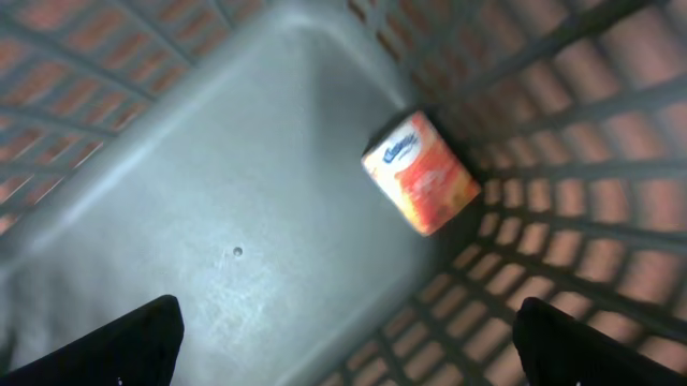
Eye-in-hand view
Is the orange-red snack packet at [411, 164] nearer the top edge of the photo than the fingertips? Yes.
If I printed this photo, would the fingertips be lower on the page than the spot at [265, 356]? No.
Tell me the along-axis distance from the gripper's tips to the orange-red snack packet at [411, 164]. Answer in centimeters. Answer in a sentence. The forward offset of the orange-red snack packet at [411, 164] from the gripper's fingertips along the gripper's axis is 15.6 cm.
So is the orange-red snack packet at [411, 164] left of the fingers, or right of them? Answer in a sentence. Relative to my fingers, the orange-red snack packet at [411, 164] is on my right.
